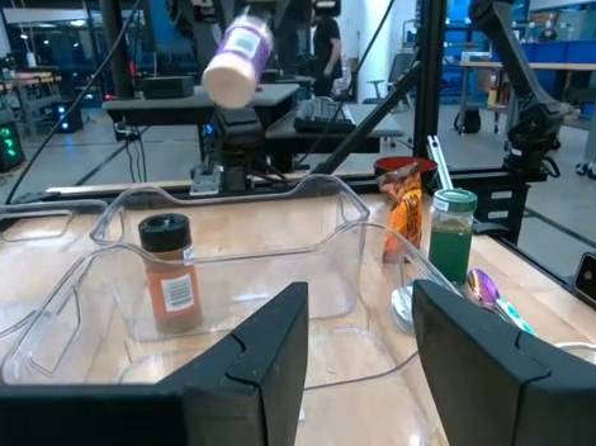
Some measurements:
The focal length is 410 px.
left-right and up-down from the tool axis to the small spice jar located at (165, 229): 14.7 cm left; 7.5 cm down
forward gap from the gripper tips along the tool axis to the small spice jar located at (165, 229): 24.1 cm
